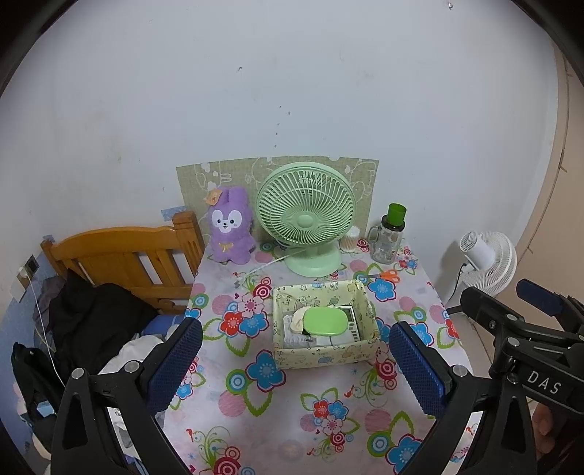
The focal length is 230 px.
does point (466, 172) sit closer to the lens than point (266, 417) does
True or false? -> false
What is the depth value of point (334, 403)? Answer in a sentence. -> The camera is 0.366 metres from point (334, 403).
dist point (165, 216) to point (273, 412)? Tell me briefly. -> About 0.653 metres, straight-line.
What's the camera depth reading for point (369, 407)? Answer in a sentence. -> I'd estimate 0.354 metres.
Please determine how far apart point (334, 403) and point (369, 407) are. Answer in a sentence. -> They're about 0.071 metres apart.
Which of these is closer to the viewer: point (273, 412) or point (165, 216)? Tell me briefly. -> Going with point (273, 412).
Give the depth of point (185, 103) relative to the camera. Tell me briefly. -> 0.436 metres or so.
